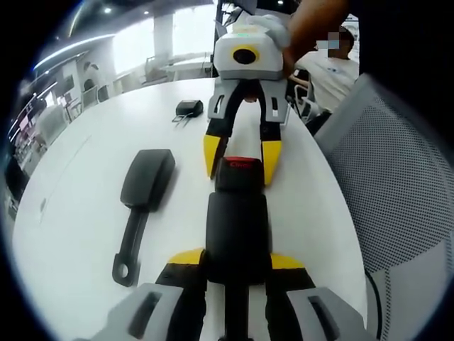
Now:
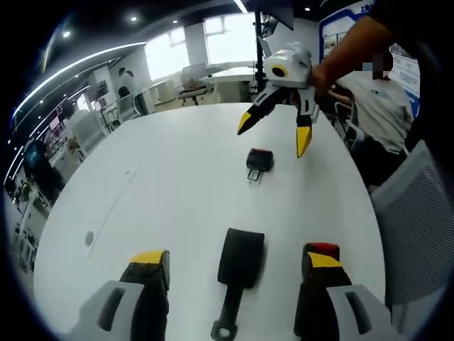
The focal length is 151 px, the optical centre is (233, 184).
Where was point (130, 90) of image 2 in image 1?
[95, 83]
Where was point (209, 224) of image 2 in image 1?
[132, 159]
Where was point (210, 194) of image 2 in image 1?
[140, 138]
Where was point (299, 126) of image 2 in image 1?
moved
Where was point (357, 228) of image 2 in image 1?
[296, 157]
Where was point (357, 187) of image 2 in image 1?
[296, 128]
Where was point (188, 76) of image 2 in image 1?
[151, 66]
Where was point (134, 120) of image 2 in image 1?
[94, 105]
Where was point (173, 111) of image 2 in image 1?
[128, 92]
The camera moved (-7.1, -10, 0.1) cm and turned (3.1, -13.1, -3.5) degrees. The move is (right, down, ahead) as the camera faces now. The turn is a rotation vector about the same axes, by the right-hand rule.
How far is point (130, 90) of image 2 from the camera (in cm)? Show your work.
In image 1: (95, 83)
Lens distortion: too large to triangulate
Depth by eye ≈ 208.5 cm
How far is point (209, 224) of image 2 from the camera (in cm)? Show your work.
In image 1: (132, 159)
Lens distortion: too large to triangulate
Depth by eye ≈ 23.1 cm
